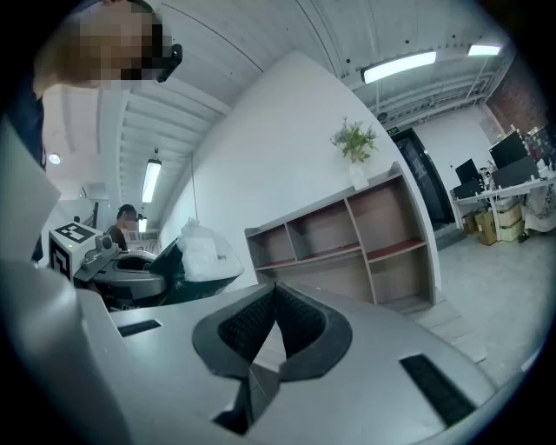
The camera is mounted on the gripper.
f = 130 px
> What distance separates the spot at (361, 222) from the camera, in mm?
578 millimeters
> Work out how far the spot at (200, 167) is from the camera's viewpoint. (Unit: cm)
155 centimeters
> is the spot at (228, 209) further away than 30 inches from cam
yes
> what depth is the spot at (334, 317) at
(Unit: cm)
5 centimeters
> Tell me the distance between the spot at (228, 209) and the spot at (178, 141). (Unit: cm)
151 centimeters
